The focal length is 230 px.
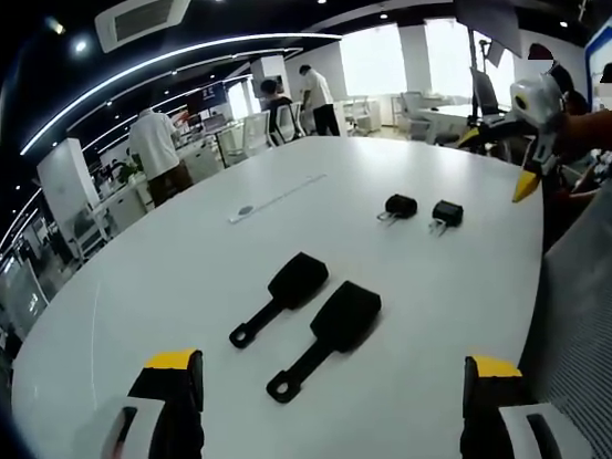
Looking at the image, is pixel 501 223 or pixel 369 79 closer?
pixel 501 223

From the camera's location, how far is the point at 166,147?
2.293m

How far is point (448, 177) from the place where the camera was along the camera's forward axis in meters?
0.498

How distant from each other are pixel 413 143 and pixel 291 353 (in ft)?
2.753

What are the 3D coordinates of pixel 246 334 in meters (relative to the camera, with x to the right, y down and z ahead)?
(-0.078, 0.129, 0.266)

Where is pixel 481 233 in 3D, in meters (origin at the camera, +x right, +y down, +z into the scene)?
(0.292, 0.003, 0.311)

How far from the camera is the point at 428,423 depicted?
0.132 metres

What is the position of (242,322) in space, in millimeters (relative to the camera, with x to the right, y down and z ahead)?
(-87, 122, 288)

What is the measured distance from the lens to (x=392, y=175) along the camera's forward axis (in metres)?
0.566

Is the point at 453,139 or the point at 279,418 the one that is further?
the point at 453,139

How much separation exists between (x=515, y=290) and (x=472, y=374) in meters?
0.251

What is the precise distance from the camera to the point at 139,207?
2620mm

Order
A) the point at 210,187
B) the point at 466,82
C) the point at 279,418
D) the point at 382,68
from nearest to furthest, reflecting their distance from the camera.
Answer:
the point at 279,418 < the point at 210,187 < the point at 466,82 < the point at 382,68

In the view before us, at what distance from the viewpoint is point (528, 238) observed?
0.878 feet

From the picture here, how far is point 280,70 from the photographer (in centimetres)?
536.1

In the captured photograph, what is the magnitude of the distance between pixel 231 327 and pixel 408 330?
22.4cm

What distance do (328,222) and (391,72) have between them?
16.395 feet

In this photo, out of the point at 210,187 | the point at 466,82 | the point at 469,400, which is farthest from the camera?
the point at 466,82

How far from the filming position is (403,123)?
13.433 feet

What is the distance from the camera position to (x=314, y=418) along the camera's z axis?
0.550 feet

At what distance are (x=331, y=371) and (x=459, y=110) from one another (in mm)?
2920

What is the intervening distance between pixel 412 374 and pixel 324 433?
10.3 cm

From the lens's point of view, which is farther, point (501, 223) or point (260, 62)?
point (260, 62)
